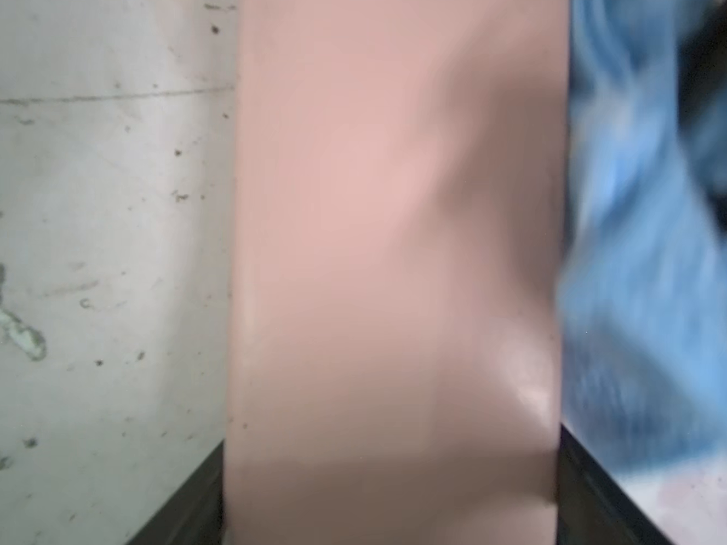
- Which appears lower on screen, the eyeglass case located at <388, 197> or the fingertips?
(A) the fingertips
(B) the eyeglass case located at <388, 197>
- (A)
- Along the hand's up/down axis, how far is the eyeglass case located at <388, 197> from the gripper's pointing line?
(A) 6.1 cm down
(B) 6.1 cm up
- (B)
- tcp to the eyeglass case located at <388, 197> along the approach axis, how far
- 0.7 cm
